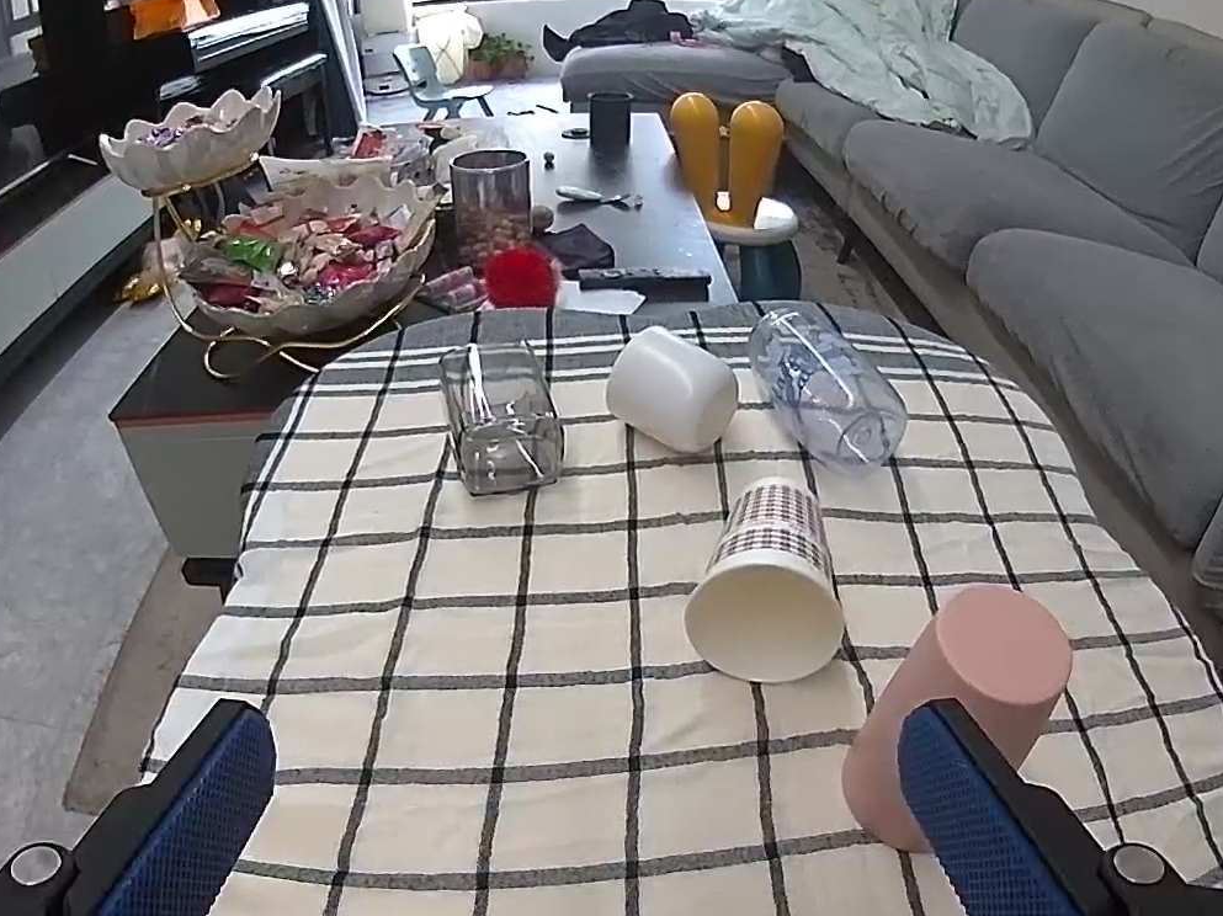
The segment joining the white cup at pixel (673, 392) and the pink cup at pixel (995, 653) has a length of 27.2 cm.
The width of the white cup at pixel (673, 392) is 8.2 cm.
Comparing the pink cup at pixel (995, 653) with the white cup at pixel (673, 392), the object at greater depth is the white cup.
